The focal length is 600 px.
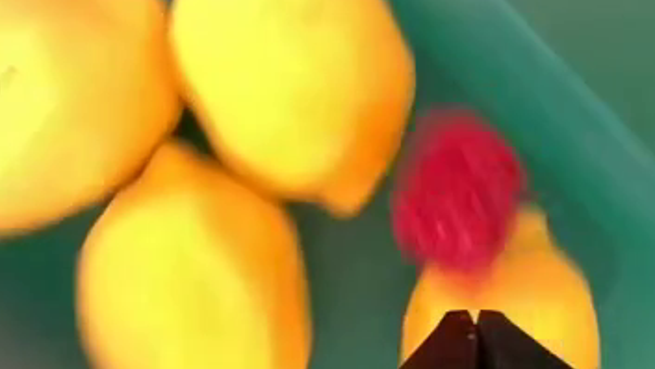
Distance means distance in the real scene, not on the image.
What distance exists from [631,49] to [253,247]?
0.12 meters

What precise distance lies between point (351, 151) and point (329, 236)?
1.89 inches

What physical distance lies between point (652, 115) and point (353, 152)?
0.09 metres

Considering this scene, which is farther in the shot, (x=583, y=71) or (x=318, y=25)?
(x=583, y=71)

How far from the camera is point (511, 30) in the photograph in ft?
0.53

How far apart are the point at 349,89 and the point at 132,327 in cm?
6.7

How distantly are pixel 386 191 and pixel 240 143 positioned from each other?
53 mm

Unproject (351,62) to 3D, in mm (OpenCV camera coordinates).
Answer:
(5, -24, 124)

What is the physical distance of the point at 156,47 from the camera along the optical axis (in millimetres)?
132

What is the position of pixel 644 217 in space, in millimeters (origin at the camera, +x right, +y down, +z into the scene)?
(93, 9, 164)

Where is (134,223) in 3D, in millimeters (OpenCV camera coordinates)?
(-39, 8, 130)

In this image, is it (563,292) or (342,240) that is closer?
(563,292)

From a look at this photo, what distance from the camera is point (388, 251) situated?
16.9 centimetres

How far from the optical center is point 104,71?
128 mm

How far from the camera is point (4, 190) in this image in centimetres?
13.0

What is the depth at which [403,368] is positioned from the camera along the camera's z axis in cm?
8.0

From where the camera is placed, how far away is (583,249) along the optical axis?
16.7 cm

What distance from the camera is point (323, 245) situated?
171mm

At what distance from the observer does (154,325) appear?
12.9cm
